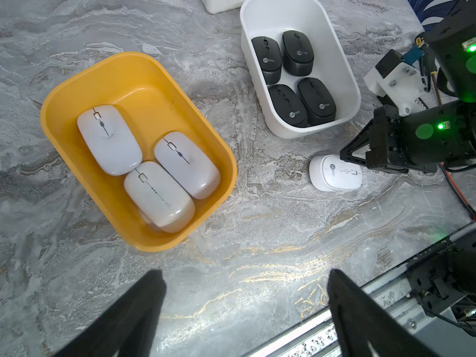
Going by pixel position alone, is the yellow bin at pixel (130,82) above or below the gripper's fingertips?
above
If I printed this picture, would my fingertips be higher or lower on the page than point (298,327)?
higher
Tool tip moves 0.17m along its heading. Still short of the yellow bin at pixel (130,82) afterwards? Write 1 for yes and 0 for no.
1
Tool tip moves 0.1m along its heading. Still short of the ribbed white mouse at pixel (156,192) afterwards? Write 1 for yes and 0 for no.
1
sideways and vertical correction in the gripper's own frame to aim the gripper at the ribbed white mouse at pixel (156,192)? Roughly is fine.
left by 13cm, down by 6cm
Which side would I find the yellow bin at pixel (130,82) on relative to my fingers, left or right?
left
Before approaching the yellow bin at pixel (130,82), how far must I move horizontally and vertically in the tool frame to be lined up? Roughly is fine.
left by 19cm, up by 6cm
